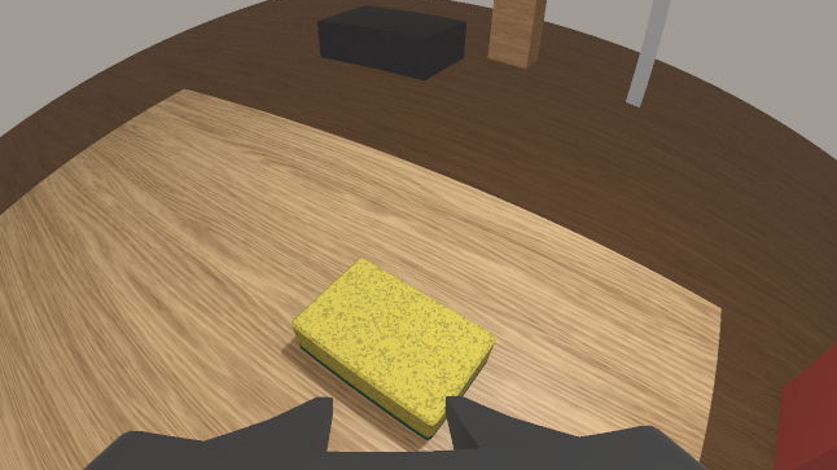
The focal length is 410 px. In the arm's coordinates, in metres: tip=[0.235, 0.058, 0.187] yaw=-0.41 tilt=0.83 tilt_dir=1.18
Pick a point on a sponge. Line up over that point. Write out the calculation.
Sponge: at (394, 345)
Spot straight below the gripper: (390, 468)
Gap right in the image ≈ 0.004 m
Gap up in the image ≈ 0.067 m
Image right, in the arm's axes = (cos(yaw), sin(yaw)) = (cos(-0.41), sin(-0.41)) = (0.917, -0.399)
Image up, in the arm's axes = (-sin(yaw), cos(yaw)) = (0.399, 0.917)
Move = gap right × image right + gap up × image up = 0.004 × (0.917, -0.399) + 0.067 × (0.399, 0.917) = (0.030, 0.060) m
Goal = tip + move = (0.235, 0.058) + (0.030, 0.060) = (0.265, 0.118) m
Length of the move = √(0.030² + 0.060²) = 0.067 m
Lined up before moving (within 0.02 m)? 0.067 ≥ 0.02, so no
